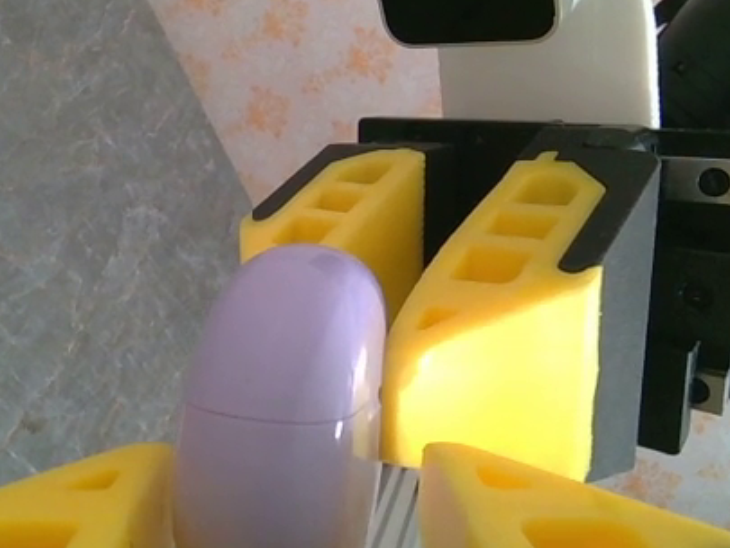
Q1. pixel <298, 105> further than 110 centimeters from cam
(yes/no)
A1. No

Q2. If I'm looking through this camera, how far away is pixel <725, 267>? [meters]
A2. 0.150 meters

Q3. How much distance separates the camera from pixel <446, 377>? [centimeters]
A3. 10.3 centimeters

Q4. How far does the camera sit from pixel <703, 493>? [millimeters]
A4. 741 millimeters

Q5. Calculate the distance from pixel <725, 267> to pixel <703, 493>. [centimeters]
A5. 67.7 centimeters

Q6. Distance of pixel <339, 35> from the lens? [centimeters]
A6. 67.6 centimeters

